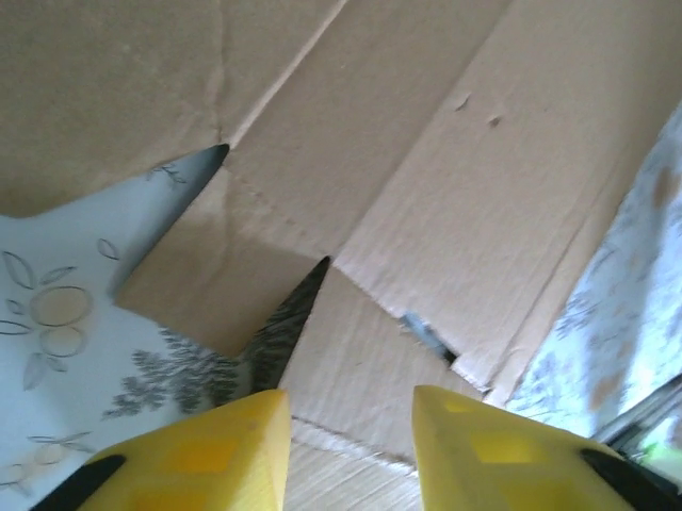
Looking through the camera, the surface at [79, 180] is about 10 cm away.
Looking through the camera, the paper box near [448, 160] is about 18 cm away.
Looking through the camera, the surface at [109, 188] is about 11 cm away.
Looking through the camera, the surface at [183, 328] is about 13 cm away.
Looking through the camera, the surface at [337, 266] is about 16 cm away.
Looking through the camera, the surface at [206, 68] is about 11 cm away.
